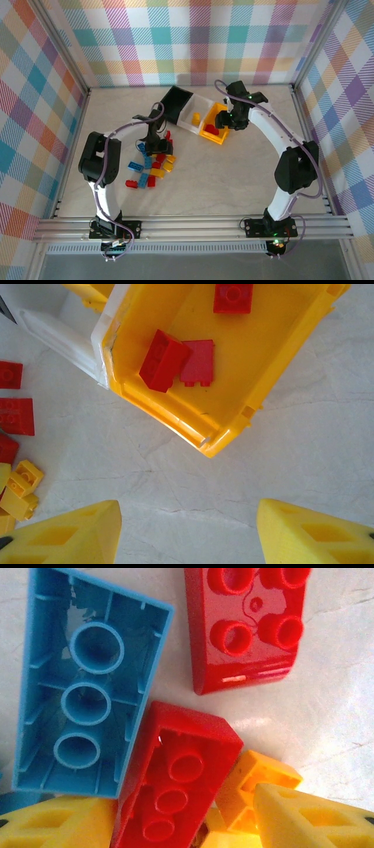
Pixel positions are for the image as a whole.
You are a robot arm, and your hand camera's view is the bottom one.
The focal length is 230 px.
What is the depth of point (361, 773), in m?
0.141
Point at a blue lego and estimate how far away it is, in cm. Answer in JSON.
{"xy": [88, 684], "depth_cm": 6.6}
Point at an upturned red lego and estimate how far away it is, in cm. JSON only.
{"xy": [176, 783], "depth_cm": 8.5}
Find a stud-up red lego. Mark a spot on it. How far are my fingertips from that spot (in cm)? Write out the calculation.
Where the fingertips would meet: at (185, 795), depth ≈ 9.3 cm
Stud-up red lego: at (251, 626), depth ≈ 6.7 cm
Forward = object depth - fingertip depth = 6.7 - 9.3 = -2.6 cm
Right of the fingertips ≈ 1.9 cm
Down from the fingertips ≈ -5.9 cm
Distance = sqrt(forward^2 + right^2 + down^2) = sqrt((-2.6)^2 + 1.9^2 + (-5.9)^2) = 6.7 cm
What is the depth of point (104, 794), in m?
0.078
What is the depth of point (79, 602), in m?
0.070
